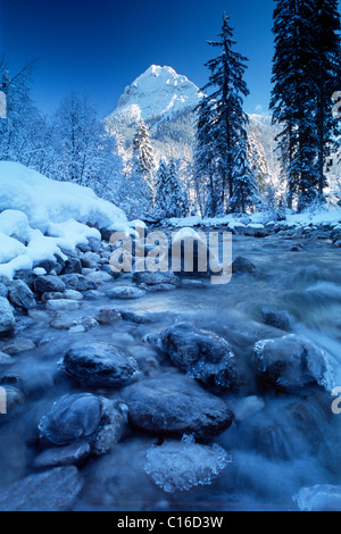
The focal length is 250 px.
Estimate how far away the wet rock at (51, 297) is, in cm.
364.3
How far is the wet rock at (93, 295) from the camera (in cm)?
405.1
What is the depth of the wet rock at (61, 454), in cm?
136.4
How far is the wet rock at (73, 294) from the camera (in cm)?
385.2
